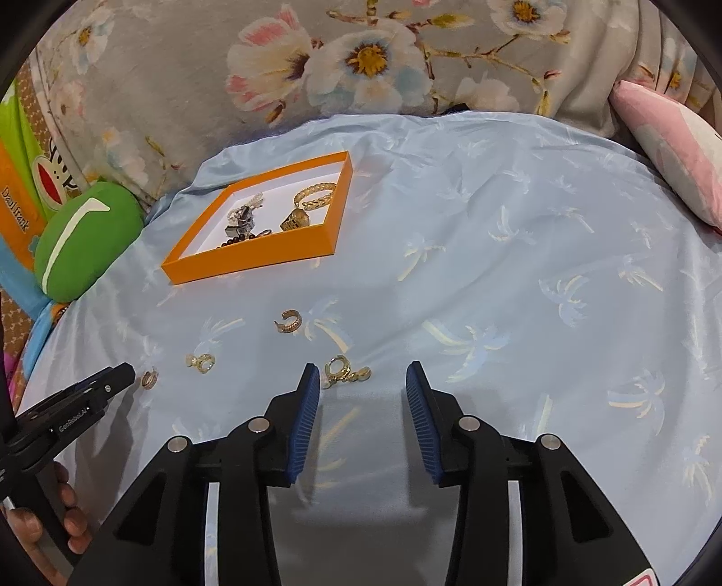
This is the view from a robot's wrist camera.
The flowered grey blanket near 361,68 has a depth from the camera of 0.352 metres.
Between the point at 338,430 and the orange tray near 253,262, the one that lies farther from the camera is the orange tray near 253,262.
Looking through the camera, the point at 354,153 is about 0.377 metres away.
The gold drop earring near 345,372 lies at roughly 0.155 metres from the camera.
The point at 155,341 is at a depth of 0.216 metres.
